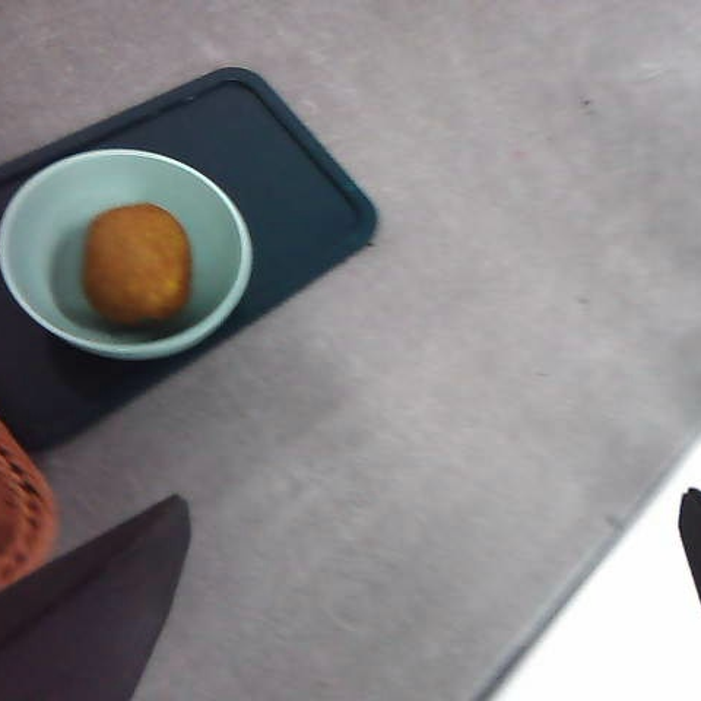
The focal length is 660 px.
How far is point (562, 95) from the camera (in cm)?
57.4
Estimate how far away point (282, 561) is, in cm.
37.2
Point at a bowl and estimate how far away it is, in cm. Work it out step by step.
Position in the image: (48, 215)
Edge pixels: (14, 197), (235, 307)
Size in pixels = sqrt((235 - 14)**2 + (307 - 197)**2) = 247 px
Actual size ~ 12.4 cm
Distance from the camera = focal length * actual size / size in pixels = 660 * 12.4 / 247 = 33.1 cm
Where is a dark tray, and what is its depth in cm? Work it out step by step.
Position in the image: (224, 123)
Edge pixels: (71, 135), (205, 350)
Size in pixels = sqrt((205 - 71)**2 + (350 - 135)**2) = 253 px
Actual size ~ 16.8 cm
Distance from the camera = focal length * actual size / size in pixels = 660 * 16.8 / 253 = 43.8 cm
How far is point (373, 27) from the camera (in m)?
0.541
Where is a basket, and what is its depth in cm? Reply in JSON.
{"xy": [6, 497], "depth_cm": 29.4}
